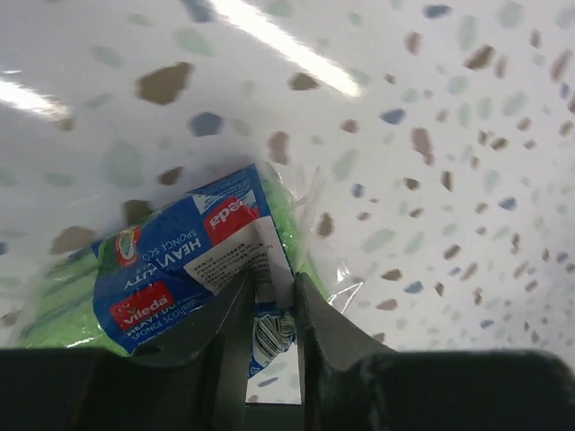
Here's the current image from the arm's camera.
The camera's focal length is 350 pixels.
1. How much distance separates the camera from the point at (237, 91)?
About 16.7 cm.
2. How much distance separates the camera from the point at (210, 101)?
About 16.5 cm.
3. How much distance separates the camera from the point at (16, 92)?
About 13.7 cm.
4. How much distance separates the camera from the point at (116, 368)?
About 4.0 cm.
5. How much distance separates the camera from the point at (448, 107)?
About 21.7 cm.
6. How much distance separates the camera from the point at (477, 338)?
About 36.8 cm.
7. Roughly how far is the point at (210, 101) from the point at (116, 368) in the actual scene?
About 14.6 cm.
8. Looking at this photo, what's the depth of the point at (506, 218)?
About 29.1 cm.
